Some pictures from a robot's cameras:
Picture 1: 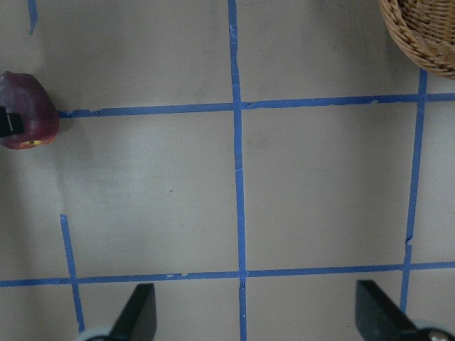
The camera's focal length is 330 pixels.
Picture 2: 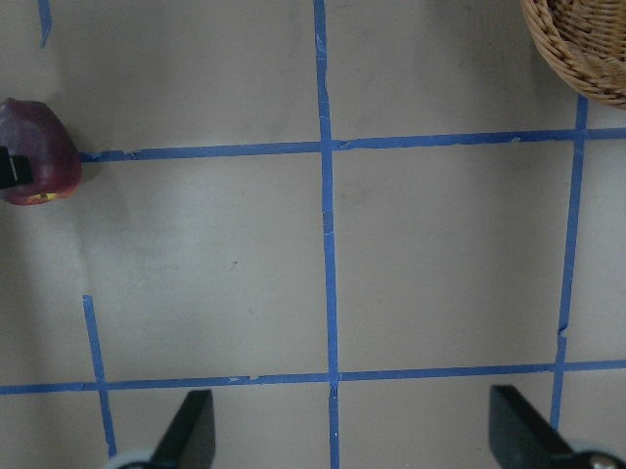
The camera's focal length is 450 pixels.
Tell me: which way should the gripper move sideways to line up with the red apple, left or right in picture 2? Left.
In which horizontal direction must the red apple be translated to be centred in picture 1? Right.
